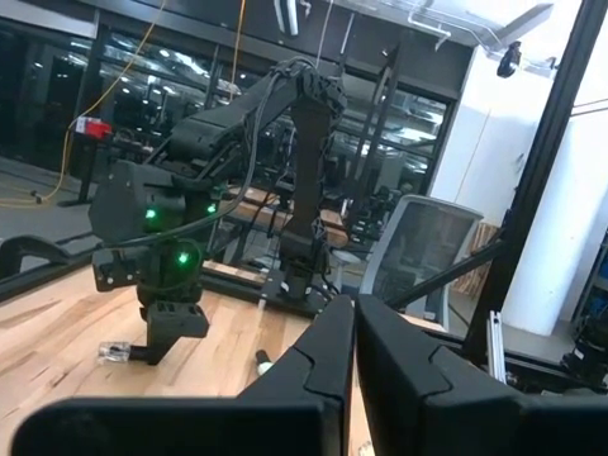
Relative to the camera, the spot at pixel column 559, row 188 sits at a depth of 3.6 metres.
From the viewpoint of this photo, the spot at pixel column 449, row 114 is 4.1 metres away.
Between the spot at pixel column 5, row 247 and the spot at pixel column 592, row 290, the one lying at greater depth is the spot at pixel column 592, row 290.
